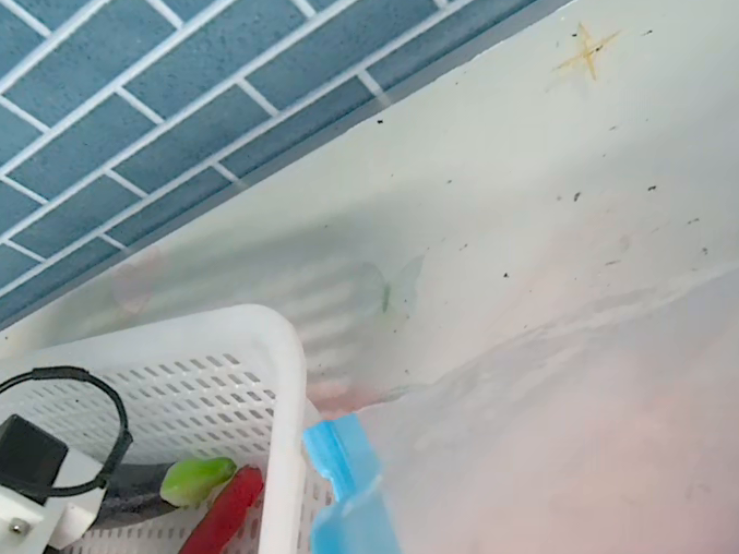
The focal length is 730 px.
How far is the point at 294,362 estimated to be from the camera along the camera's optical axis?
27.8 cm

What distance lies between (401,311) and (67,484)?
188 millimetres

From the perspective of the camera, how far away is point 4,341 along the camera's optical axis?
2.090ft

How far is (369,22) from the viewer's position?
0.458m

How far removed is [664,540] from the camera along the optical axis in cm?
27.5

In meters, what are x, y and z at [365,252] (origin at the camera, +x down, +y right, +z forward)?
(-0.009, -0.002, 0.429)

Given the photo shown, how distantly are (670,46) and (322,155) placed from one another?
20.4 cm

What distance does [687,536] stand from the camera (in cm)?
27.1

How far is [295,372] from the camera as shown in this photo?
0.276m

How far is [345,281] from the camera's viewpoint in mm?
428

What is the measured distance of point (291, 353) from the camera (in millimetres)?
279

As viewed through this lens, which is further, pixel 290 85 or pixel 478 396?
pixel 290 85

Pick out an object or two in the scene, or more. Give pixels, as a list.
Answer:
- clear zip-top bag (651, 477)

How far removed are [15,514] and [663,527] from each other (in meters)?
0.252

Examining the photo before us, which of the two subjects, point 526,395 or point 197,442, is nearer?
point 526,395

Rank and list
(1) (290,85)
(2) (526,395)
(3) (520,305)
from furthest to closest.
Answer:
(1) (290,85) → (3) (520,305) → (2) (526,395)

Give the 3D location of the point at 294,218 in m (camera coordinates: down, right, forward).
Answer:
(-0.029, -0.047, 0.473)

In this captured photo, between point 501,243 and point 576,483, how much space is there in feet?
0.400
